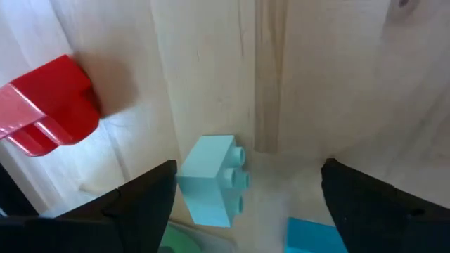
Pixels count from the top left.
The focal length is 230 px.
Question: If a sheet were pulled sideways across the picture so it covered the light blue block seen at 210,178 before the red block seen at 48,105, which side would it come from, left or right? Format: JSON
Answer: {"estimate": "right"}

Question: If a detector's box for the light blue block seen at 210,178 landed squarely on the darker blue block seen at 313,235, is the box displaced to the right or left of where it belongs? Format: JSON
Answer: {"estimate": "right"}

Question: Camera's view: is leftward or rightward the way to push the red block seen at 48,105 so it ends up touching the darker blue block seen at 313,235? Format: JSON
Answer: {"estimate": "rightward"}

Question: If the items were listed from top to bottom as they appear in the image, would the red block seen at 48,105 come before the light blue block seen at 210,178? Format: JSON
Answer: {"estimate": "yes"}

Question: If you swept your eyes up from the bottom edge of the picture, which of the darker blue block seen at 313,235 or the light blue block seen at 210,178 would you come to first? Format: JSON
Answer: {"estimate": "the darker blue block"}

